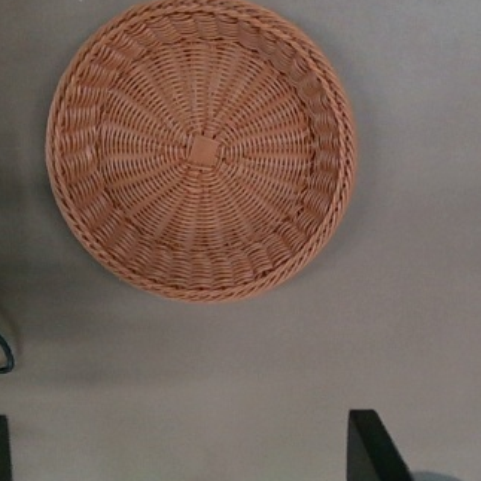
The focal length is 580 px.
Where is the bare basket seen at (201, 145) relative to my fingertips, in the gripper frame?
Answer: Left 4.4 cm, up 6.3 cm and forward 43.6 cm.
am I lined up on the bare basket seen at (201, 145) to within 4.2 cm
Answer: No.
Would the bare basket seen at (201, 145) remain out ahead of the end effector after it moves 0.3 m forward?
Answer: Yes.
